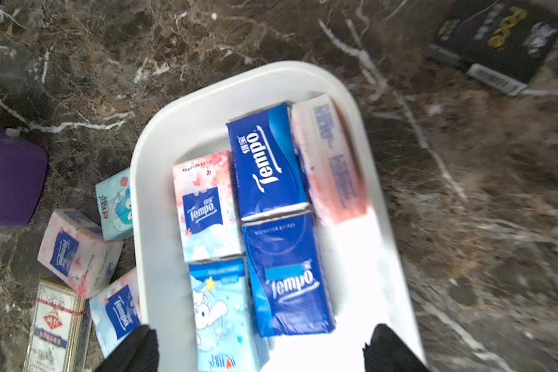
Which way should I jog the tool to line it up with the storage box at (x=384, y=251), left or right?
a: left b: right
b
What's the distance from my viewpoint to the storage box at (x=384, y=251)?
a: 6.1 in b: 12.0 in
a
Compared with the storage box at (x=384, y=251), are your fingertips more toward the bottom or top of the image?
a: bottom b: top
a
